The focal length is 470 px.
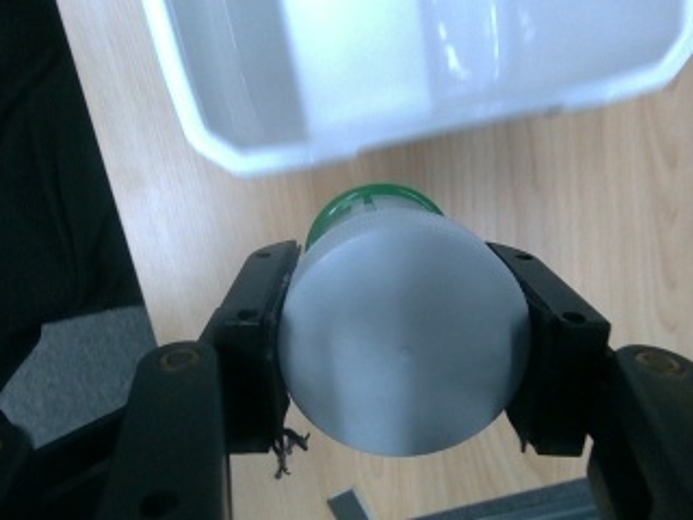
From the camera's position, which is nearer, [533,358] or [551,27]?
[533,358]

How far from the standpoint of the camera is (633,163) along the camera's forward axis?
0.306m

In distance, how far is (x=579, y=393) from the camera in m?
0.076

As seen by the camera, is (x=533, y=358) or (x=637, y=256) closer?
(x=533, y=358)

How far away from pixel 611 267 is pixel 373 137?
18.7cm

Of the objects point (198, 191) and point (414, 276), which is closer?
point (414, 276)

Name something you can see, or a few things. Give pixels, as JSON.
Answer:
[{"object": "green cap", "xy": [330, 217]}]

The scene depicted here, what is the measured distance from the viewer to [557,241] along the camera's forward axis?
1.025 feet

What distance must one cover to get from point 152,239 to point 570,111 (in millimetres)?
266

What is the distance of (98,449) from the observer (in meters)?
0.065

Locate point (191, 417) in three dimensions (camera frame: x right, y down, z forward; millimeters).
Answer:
(-19, 20, 58)

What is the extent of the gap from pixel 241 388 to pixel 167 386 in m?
0.015

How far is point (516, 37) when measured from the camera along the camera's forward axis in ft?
0.905

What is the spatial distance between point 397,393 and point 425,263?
0.023m

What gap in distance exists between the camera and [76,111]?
0.945 ft

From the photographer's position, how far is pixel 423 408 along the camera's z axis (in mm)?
80

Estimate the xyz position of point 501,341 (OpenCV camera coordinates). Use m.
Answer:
(0.025, 0.013, 0.078)

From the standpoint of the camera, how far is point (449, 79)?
277 millimetres
